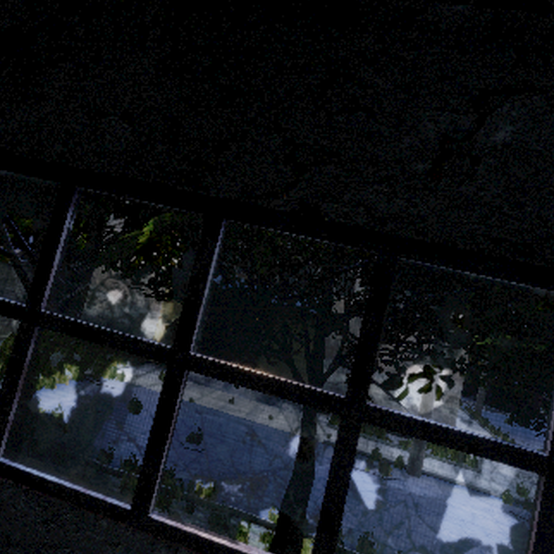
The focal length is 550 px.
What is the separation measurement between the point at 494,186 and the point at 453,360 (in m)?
4.83

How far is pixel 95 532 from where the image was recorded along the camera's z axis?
4.14 m

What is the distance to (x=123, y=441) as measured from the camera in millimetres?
14675

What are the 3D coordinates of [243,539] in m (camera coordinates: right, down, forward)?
(-0.69, 4.81, 10.84)

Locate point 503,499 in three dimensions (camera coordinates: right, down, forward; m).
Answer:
(7.19, 7.04, 19.37)

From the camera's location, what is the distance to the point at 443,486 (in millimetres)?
19283

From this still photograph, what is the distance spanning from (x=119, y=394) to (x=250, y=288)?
13468 mm

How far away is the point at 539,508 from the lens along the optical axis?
3.83 metres

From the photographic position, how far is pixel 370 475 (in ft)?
59.4

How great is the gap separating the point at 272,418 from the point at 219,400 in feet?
8.14

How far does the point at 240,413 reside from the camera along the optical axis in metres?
21.7

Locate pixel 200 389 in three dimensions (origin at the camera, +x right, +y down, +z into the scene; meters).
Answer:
(-3.43, 4.72, 24.23)

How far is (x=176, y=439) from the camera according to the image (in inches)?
635

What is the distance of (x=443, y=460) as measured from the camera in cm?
2300

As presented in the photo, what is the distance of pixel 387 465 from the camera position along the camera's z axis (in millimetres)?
18565
